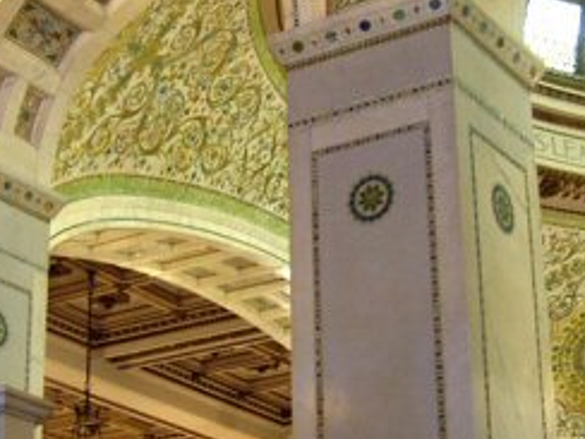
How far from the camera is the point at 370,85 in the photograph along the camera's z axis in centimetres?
802

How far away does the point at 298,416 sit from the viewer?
7.57m

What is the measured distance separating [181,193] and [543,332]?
18.5 feet

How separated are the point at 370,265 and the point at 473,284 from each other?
0.50m

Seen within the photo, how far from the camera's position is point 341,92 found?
8.09 meters

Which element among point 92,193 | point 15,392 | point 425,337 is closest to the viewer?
point 15,392

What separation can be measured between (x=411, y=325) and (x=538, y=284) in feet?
3.09

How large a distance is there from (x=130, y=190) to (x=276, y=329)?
10.4 feet

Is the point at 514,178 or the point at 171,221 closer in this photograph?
the point at 514,178

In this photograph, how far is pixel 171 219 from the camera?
43.3 feet

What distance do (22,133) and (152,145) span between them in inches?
112

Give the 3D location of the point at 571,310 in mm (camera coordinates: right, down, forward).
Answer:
(2509, 821, 15281)

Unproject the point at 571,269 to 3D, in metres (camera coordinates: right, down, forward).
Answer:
(2.49, 0.45, 15.18)

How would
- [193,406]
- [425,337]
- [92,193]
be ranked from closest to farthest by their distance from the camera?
[425,337] → [92,193] → [193,406]

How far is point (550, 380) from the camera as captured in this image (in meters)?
7.98

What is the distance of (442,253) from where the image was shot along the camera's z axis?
7.51 m

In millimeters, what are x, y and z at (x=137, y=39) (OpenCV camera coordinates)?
(-1155, -1343, 12523)

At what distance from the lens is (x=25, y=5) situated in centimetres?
986

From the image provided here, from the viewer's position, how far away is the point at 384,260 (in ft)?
25.1

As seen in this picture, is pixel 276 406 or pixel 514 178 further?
pixel 276 406

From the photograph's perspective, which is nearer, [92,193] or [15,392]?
[15,392]

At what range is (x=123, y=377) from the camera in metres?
18.4

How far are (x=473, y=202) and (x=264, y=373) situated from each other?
10936mm
